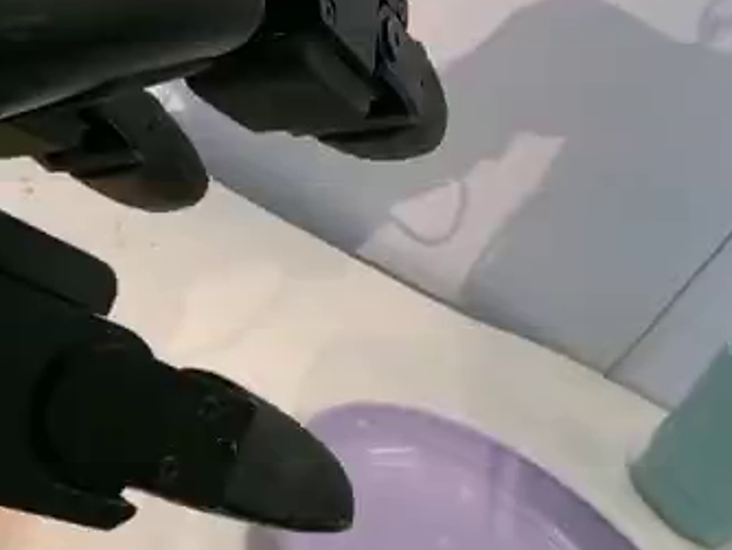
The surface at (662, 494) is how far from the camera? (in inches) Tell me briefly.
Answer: About 18.8 inches.
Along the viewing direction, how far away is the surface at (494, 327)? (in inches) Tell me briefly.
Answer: 23.2 inches.
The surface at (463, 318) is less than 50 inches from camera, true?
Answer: Yes.
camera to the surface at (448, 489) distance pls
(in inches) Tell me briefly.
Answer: It's roughly 14.6 inches from the lens.
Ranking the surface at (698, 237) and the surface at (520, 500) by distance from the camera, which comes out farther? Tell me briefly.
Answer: Farther: the surface at (698, 237)
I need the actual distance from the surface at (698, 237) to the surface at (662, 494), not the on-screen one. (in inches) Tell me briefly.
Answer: I get 7.2 inches.
